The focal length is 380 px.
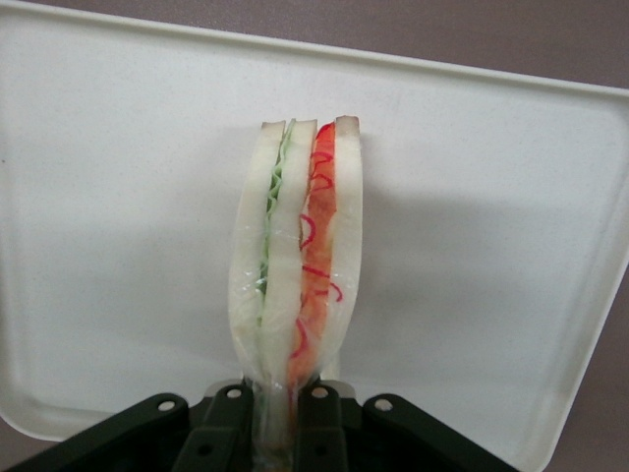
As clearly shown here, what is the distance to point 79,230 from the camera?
228mm

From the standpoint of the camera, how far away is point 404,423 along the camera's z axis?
101 mm

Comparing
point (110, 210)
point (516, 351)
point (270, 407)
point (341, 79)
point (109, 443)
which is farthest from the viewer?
point (516, 351)

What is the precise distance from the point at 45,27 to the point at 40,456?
207 millimetres

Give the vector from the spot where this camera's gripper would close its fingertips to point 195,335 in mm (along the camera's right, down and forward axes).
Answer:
(-68, 9, 85)

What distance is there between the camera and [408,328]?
244mm

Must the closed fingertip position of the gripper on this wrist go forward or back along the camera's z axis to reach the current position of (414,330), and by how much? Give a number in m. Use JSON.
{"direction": "forward", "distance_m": 0.081}

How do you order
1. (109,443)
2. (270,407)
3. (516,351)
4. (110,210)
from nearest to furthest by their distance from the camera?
(109,443) < (270,407) < (110,210) < (516,351)

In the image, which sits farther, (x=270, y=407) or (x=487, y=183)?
(x=487, y=183)

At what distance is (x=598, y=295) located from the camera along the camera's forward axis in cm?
23.7

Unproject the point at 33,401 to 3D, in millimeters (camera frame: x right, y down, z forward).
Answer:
(-196, 111, 263)

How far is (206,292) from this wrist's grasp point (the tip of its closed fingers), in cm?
9.7

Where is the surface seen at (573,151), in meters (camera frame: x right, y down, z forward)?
(0.144, -0.050, 0.212)

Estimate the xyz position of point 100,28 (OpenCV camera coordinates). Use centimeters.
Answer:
(-11.2, -11.0, 19.6)

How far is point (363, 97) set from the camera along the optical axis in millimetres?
205

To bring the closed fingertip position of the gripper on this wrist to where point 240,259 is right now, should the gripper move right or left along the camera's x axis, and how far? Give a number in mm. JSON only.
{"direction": "left", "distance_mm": 19}

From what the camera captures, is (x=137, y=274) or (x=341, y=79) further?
(x=137, y=274)

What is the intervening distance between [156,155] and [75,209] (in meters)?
0.061

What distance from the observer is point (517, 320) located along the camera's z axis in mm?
242

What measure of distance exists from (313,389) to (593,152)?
0.205m

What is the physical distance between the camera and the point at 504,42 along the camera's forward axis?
19.7cm

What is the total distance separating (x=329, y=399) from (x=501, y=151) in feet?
0.559

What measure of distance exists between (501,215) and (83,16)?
0.250 metres

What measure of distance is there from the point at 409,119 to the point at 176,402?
0.574ft

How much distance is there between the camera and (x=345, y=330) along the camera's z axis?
0.471 feet

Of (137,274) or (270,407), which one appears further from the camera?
(137,274)

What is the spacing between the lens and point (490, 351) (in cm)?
24.9
